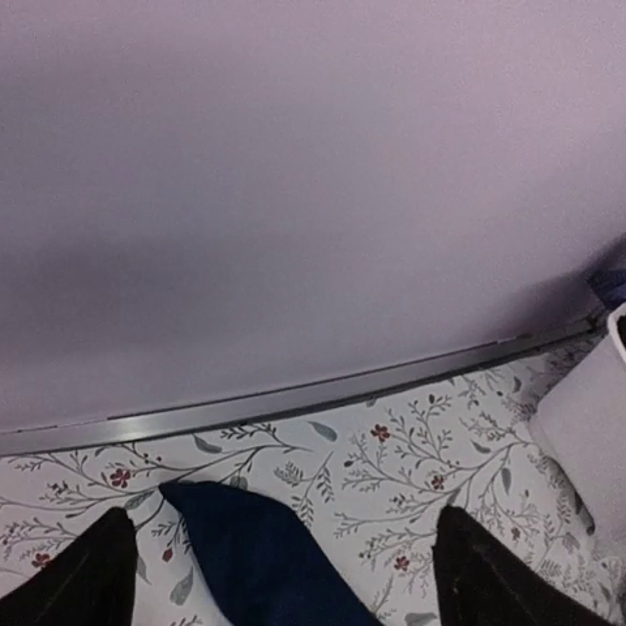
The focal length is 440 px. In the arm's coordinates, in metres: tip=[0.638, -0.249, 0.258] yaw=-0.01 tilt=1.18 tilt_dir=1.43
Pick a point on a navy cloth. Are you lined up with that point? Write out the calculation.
Navy cloth: pixel (268, 573)
Spot straight below the gripper: (190, 592)
Error right in the picture ≈ 0.056 m
Error up in the picture ≈ 0.019 m
Picture right, in the arm's axes = (cos(yaw), sin(yaw)) = (cos(-0.01), sin(-0.01)) = (1.000, -0.010)
Picture up, in the arm's axes = (-sin(yaw), cos(yaw)) = (0.010, 1.000)
Move = error right × picture right + error up × picture up = 0.056 × (1.000, -0.010) + 0.019 × (0.010, 1.000) = (0.056, 0.018) m
Target = tip + move = (0.638, -0.249) + (0.056, 0.018) = (0.694, -0.231) m
Distance to move = √(0.056² + 0.018²) = 0.059 m
Lined up (within 0.02 m)? 0.059 ≥ 0.02, so no
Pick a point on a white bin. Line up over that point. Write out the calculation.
White bin: pixel (601, 423)
Spot straight below the gripper: (190, 592)
Error right in the picture ≈ 0.370 m
Error up in the picture ≈ 0.122 m
Picture right, in the arm's axes = (cos(yaw), sin(yaw)) = (cos(-0.01), sin(-0.01)) = (1.000, -0.010)
Picture up, in the arm's axes = (-sin(yaw), cos(yaw)) = (0.010, 1.000)
Move = error right × picture right + error up × picture up = 0.370 × (1.000, -0.010) + 0.122 × (0.010, 1.000) = (0.371, 0.118) m
Target = tip + move = (0.638, -0.249) + (0.371, 0.118) = (1.009, -0.131) m
Distance to move = √(0.371² + 0.118²) = 0.389 m
Already lined up (within 0.02 m)? 0.389 ≥ 0.02, so no
